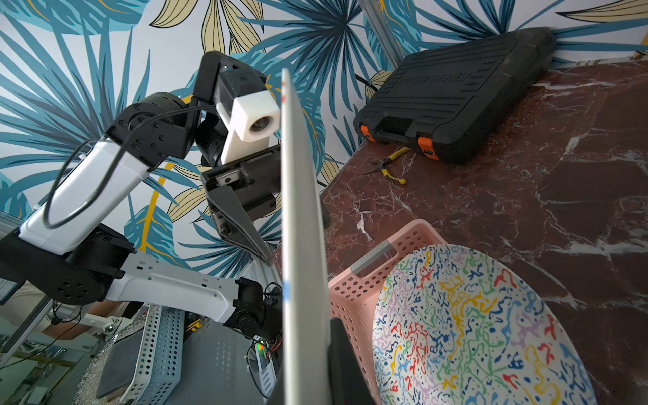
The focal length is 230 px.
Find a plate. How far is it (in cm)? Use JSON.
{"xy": [473, 343], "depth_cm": 25.1}
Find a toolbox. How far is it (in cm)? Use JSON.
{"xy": [444, 100], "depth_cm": 48.2}
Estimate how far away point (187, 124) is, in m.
0.259
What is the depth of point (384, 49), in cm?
74.8
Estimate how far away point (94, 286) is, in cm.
32.3
